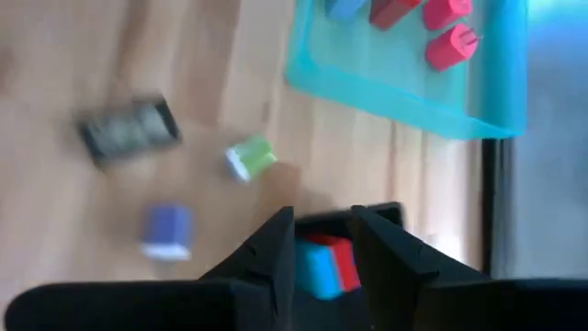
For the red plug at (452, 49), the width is 3.6 centimeters.
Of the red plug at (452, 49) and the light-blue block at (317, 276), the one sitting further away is the red plug.
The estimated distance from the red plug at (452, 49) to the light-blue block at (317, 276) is 28.7 centimeters.
